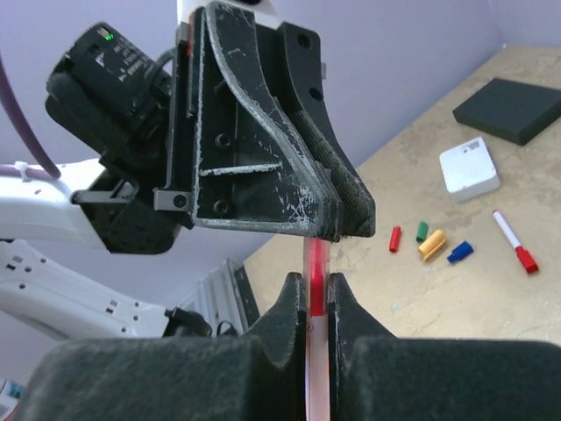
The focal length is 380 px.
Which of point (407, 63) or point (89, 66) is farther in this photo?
point (407, 63)

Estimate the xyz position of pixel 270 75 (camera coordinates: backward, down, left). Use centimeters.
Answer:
(-17.5, -6.1, 0.4)

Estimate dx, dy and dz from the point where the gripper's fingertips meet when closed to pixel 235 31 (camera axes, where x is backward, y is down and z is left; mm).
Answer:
(-21, -106, 34)

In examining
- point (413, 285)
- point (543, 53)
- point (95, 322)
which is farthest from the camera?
point (543, 53)

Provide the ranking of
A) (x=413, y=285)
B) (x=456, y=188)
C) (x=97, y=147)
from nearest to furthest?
(x=97, y=147) < (x=413, y=285) < (x=456, y=188)

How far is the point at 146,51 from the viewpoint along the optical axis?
0.62 m

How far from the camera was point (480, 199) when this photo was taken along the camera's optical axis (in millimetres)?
503

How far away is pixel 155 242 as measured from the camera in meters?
0.30

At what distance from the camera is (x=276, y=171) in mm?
140

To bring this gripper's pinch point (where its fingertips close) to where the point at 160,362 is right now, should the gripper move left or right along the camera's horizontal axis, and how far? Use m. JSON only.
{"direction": "left", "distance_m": 0.025}

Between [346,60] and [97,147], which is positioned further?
[346,60]

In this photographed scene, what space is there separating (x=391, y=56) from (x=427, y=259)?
0.42m

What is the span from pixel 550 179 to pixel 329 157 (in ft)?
1.50

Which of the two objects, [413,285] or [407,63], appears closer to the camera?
[413,285]

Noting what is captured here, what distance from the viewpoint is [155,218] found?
0.28 m

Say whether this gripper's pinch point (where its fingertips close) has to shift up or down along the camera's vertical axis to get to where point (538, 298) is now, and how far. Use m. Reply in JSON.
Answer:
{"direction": "down", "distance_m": 0.064}

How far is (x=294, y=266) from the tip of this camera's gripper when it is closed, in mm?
526

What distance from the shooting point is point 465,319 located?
0.40m

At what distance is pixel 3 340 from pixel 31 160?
0.42 metres

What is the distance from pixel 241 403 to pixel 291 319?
0.202 ft

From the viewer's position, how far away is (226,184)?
173 millimetres

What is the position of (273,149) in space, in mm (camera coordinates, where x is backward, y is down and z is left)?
(-144, -23, 2)

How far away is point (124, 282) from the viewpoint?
0.78 m

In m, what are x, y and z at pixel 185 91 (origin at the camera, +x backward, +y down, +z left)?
(-0.188, -0.056, 0.045)

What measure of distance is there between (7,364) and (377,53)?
97.6 centimetres

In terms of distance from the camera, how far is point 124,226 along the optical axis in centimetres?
29.5

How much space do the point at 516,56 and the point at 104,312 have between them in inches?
31.52
